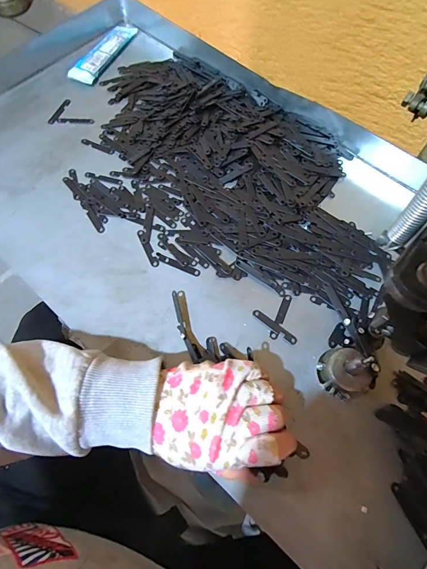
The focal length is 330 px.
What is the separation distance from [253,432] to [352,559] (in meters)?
0.137

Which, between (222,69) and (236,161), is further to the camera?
(222,69)

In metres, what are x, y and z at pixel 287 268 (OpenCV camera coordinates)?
(0.082, -0.018, 0.359)

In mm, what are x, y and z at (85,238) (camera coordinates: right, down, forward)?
(-149, -53, 380)

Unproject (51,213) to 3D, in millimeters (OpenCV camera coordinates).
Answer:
(-194, -86, 394)

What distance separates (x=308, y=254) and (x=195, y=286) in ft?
0.430

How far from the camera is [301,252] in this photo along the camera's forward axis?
0.366 metres

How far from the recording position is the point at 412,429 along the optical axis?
29.5 centimetres

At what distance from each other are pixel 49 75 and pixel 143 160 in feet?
0.769

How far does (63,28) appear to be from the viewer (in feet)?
1.682

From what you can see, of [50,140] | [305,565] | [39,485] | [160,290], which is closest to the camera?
[305,565]

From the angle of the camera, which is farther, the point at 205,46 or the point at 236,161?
the point at 205,46

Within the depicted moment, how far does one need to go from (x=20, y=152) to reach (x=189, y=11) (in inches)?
51.22

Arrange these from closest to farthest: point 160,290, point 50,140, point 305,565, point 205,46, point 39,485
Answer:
1. point 305,565
2. point 160,290
3. point 39,485
4. point 50,140
5. point 205,46

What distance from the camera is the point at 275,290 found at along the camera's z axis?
352 millimetres

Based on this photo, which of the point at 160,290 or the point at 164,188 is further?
the point at 164,188

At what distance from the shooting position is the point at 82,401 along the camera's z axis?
0.242m

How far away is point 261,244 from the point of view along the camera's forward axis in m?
0.366

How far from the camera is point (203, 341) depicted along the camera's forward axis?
0.329 metres

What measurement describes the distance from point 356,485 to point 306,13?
1345 millimetres

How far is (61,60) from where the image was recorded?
0.506 meters

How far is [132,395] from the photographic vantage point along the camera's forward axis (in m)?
0.252

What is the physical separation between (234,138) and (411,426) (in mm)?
371
